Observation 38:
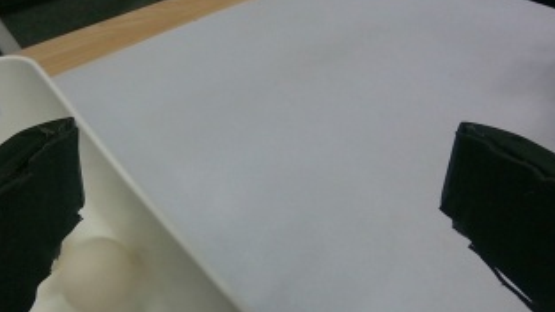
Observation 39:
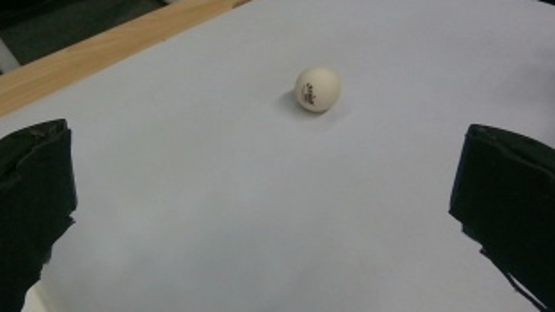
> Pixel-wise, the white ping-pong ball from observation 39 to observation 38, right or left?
left
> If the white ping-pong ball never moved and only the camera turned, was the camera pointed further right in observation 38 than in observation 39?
yes
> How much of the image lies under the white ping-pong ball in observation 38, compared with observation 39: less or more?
less
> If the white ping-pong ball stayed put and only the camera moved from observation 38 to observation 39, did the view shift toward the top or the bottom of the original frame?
the bottom
